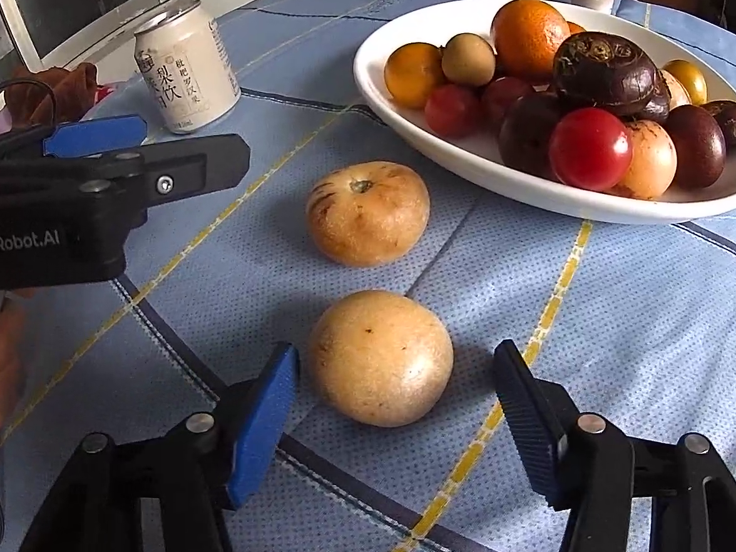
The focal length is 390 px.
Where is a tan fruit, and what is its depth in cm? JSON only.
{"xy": [369, 211], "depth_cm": 13.2}
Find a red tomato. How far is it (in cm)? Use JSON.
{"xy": [588, 146], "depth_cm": 11.1}
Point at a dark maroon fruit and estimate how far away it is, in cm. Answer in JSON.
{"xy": [696, 134], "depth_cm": 13.1}
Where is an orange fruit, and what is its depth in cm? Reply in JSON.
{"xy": [529, 30], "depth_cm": 15.4}
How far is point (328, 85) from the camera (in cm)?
26.1
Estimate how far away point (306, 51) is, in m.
0.315
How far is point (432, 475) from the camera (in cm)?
10.4
